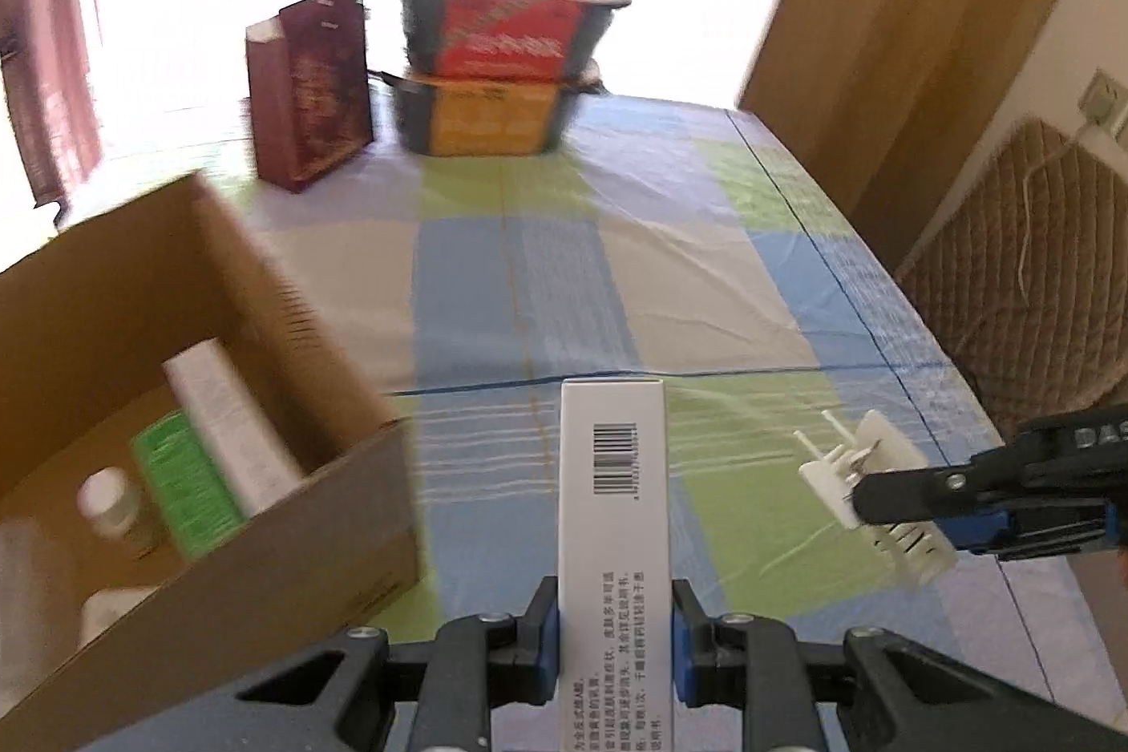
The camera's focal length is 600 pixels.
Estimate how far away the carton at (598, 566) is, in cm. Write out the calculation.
Real size: about 2.4 cm
Edges: (558, 567), (670, 566)
Apparent size = sqrt((670 - 558)^2 + (567 - 566)^2) = 112 px
Distance = focal length * real size / apparent size = 600 * 2.4 / 112 = 12.9 cm
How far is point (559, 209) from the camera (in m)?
0.468
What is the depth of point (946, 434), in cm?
41.7
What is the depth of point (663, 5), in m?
0.849
